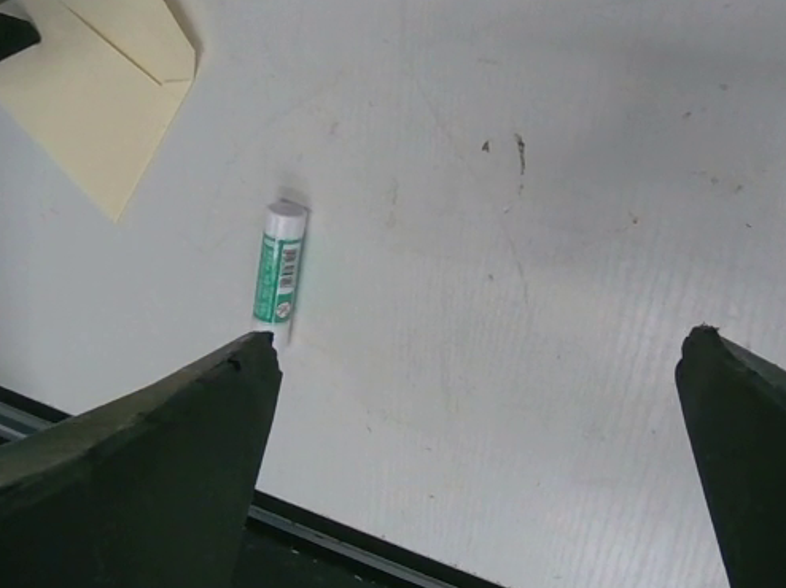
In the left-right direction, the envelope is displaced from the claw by 0.22 meters to the left.
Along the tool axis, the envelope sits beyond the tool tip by 0.23 meters.
